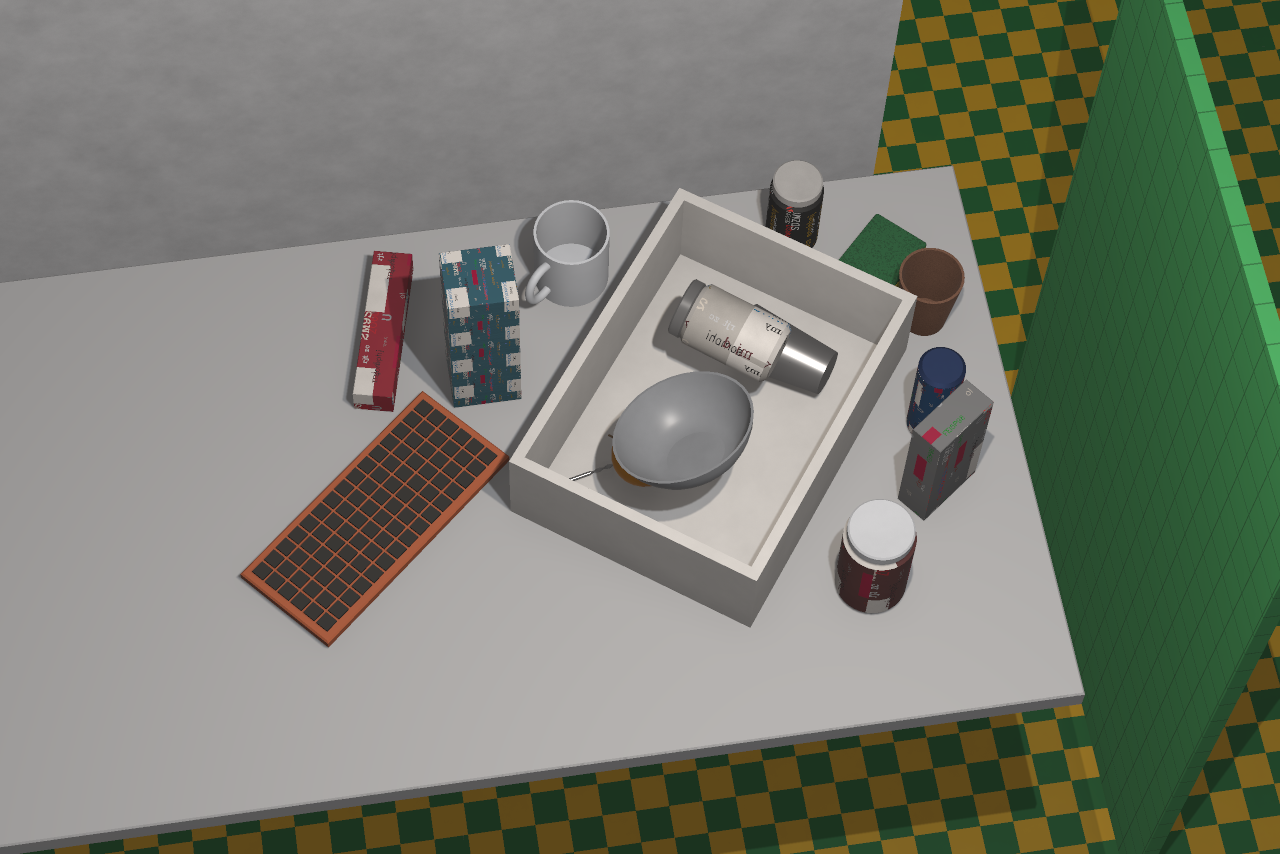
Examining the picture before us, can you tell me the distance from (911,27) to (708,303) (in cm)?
131.2

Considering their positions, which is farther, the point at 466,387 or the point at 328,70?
the point at 328,70

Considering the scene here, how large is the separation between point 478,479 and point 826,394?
41.2 centimetres

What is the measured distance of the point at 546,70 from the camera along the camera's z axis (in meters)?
3.754

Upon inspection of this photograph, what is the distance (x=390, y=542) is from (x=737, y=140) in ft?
3.180

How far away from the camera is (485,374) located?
10.812ft

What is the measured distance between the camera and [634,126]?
3.898 m

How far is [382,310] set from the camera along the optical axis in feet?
11.053

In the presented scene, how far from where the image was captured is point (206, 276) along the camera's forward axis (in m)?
3.427

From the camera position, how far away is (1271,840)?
3837mm

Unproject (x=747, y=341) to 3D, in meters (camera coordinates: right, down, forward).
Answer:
(0.118, -0.094, 3.248)

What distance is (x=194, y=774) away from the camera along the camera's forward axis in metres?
3.135

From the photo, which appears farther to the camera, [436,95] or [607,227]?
[436,95]

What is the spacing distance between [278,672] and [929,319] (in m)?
0.838

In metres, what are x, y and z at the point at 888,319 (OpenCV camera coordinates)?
(0.282, -0.122, 3.343)

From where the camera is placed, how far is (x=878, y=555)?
10.257 feet

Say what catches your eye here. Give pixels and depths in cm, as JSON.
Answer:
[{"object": "can", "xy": [934, 382], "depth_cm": 322.9}, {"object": "jar", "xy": [729, 330], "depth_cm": 325.1}]
